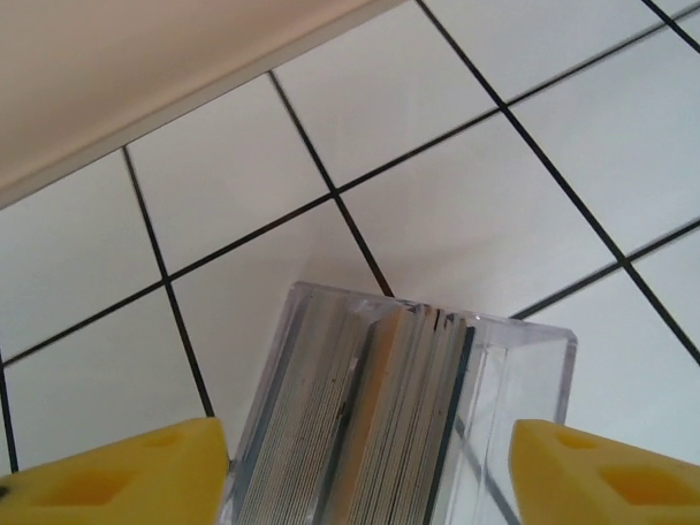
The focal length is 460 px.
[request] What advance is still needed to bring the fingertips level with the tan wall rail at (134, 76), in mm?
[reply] ~222 millimeters
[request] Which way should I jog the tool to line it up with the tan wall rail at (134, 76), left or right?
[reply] left
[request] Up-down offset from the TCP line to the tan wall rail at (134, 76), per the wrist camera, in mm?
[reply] up by 58 millimeters
